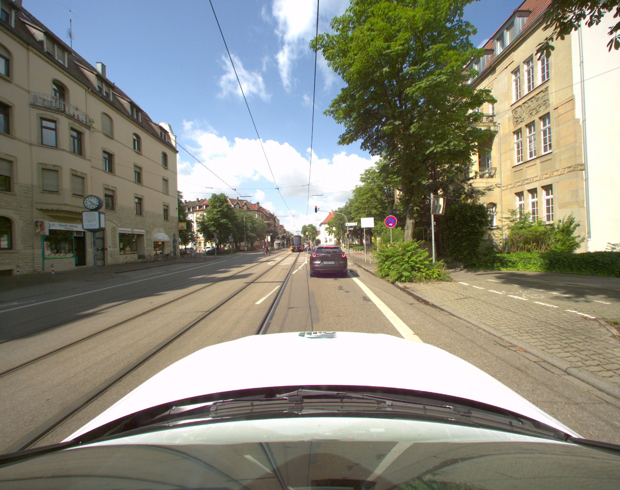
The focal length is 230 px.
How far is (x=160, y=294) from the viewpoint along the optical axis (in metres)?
7.72

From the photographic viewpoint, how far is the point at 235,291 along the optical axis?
794 centimetres

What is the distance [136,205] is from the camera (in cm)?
2580

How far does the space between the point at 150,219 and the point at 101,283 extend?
56.0 ft

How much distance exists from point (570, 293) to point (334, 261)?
7341 mm

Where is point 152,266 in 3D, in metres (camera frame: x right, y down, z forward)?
(-14.64, 2.07, 20.92)

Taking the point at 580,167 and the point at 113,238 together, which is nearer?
the point at 580,167

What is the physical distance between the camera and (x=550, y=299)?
5.51 meters

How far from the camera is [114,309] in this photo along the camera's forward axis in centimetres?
614

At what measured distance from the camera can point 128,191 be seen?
2405 cm

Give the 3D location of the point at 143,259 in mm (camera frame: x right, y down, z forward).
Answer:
(-19022, 1734, 25791)

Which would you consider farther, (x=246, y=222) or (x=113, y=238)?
(x=246, y=222)

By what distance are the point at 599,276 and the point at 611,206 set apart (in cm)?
634

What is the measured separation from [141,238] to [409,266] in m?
28.5

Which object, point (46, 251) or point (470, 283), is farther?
point (46, 251)

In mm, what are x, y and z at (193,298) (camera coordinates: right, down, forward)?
(-3626, 1633, 6942)

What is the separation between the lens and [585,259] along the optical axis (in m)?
9.67

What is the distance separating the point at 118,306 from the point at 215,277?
575cm

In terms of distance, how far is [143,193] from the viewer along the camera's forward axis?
86.0 feet

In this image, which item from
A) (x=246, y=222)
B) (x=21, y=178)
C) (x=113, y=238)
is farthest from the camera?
(x=246, y=222)

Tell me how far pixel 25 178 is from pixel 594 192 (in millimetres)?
33235

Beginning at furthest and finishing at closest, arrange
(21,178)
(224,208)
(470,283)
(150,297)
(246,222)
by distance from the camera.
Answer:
(246,222)
(224,208)
(21,178)
(470,283)
(150,297)

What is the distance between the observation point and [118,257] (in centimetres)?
2234
